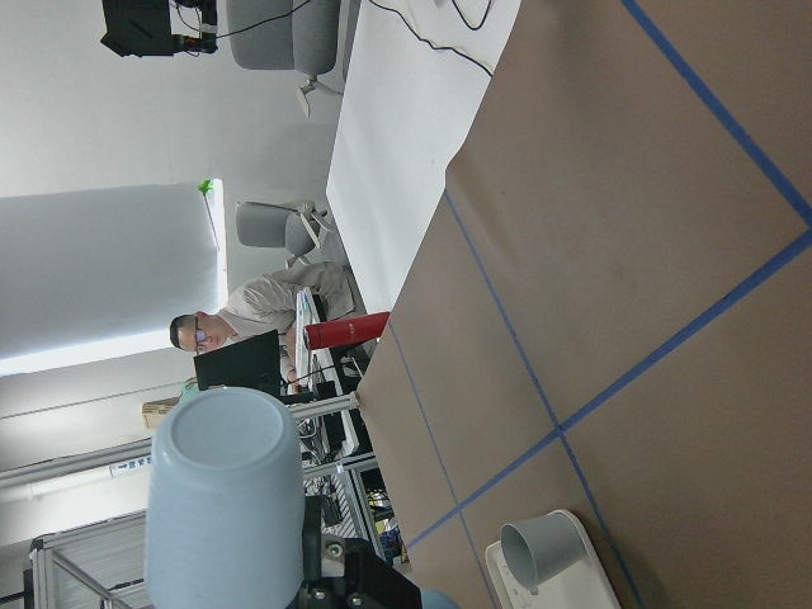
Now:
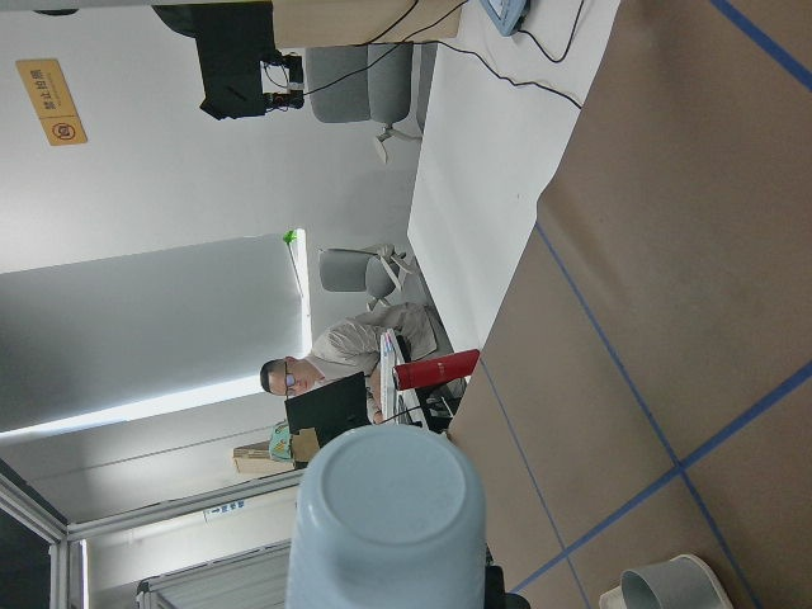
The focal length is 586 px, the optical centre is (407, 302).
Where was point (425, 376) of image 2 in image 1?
[335, 336]
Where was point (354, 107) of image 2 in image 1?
[277, 54]
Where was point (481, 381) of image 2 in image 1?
[389, 343]
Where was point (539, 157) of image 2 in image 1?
[454, 125]
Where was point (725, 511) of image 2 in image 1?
[594, 471]
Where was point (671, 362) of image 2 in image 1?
[557, 332]
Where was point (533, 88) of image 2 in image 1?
[450, 53]
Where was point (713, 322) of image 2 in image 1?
[594, 297]
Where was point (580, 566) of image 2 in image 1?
[471, 520]
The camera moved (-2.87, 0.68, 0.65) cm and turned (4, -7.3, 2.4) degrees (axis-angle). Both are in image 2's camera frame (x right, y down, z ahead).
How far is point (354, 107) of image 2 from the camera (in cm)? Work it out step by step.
In image 1: (277, 54)
Lens distortion: small
Corrected for the turn = (277, 54) rotated by (-4, 7.3, -2.4) degrees = (347, 109)
Parallax in x = 347 − 354 = -7 px, too small to triangulate
Depth by eye ≈ 244.6 cm
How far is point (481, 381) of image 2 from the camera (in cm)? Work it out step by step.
In image 1: (389, 343)
Lens distortion: small
Corrected for the turn = (389, 343) rotated by (-4, 7.3, -2.4) degrees = (467, 384)
Parallax in x = 467 − 481 = -14 px
Pixels from centre = 467 − 407 = 60 px
Depth = (focal length × move right − pixels from centre × move ahead) / parallax = (586 × (-2.87) − 60 × 0.65) / (-14) = (-1681.82 − 39) / (-14) = -1720.82 / (-14) = 122.9 cm
